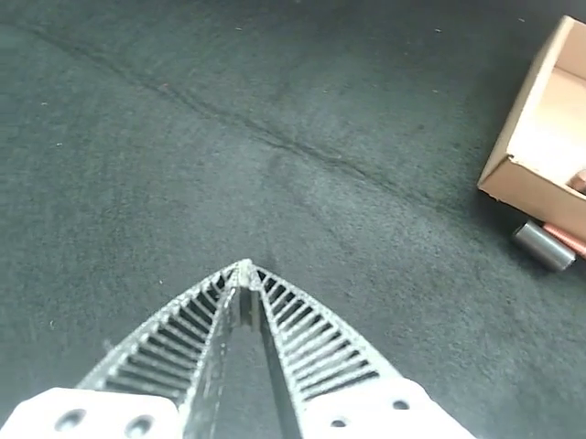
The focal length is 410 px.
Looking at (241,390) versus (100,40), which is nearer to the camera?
(241,390)

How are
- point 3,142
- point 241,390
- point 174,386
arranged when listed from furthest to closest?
point 3,142
point 241,390
point 174,386

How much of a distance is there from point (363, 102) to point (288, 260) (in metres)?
0.165

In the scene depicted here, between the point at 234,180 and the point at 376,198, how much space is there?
10.6 cm

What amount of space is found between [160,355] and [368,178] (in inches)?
9.68

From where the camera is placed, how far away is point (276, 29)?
16.34 inches

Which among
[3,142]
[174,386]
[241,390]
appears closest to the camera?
[174,386]

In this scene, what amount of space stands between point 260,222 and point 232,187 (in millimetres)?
37

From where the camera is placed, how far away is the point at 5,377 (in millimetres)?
232

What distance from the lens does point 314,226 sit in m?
0.289

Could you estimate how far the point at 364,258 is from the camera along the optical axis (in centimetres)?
27.8

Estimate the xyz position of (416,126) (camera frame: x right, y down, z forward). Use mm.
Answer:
(102, -75, 346)

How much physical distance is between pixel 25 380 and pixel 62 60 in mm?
288

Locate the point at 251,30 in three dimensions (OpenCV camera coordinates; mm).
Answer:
(-42, -185, 414)

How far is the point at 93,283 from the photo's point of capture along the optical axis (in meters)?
0.263

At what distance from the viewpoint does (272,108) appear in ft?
1.153

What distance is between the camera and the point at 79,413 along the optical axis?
7.4 centimetres

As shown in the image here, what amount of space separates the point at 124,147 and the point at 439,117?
25.9 centimetres

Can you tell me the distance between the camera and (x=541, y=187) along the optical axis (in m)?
0.275

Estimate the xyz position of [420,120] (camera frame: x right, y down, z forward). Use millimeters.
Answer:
(107, -82, 351)

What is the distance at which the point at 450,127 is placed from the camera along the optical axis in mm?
346

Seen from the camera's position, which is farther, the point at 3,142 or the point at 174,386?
the point at 3,142

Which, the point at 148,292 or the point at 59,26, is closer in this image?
the point at 148,292
